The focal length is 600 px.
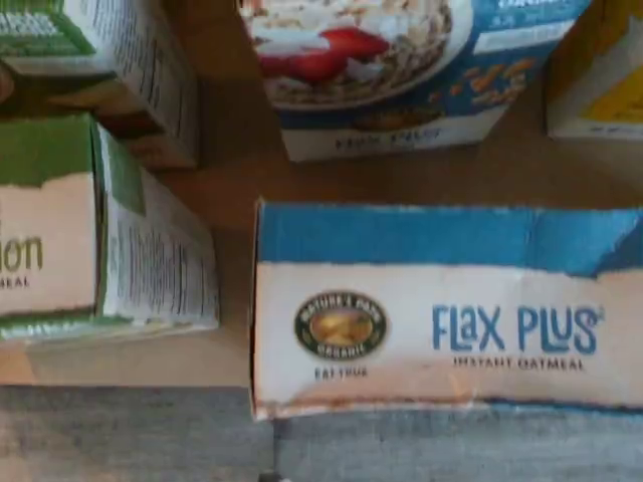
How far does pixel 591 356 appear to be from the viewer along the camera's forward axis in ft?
0.62

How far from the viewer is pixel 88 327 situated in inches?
7.94

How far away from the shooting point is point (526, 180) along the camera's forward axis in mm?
400

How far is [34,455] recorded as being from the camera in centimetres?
45.8

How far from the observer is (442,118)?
328 mm

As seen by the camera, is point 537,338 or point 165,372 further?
point 165,372

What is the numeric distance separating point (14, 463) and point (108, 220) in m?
0.35

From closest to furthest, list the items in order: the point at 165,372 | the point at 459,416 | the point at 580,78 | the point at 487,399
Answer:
the point at 487,399 < the point at 580,78 < the point at 165,372 < the point at 459,416

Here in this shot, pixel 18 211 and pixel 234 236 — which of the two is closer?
pixel 18 211

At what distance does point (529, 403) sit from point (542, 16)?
14.3 centimetres

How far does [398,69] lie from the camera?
0.26 metres

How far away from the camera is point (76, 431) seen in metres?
0.46

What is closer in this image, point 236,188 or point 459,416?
point 236,188

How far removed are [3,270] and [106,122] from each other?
0.423 ft

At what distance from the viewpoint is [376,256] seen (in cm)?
19.2

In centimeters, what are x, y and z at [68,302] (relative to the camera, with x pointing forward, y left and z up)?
(18.5, 7.9, -1.5)

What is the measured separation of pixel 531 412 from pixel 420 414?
0.08 meters

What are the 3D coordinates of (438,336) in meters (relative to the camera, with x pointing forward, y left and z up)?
(0.191, -0.034, -0.027)

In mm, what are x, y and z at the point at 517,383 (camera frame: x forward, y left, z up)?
(188, -58, -40)

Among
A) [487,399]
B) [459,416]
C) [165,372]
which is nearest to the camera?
[487,399]

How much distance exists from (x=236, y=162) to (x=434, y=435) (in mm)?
248

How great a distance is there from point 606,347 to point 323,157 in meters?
0.23

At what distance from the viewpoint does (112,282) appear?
0.640ft
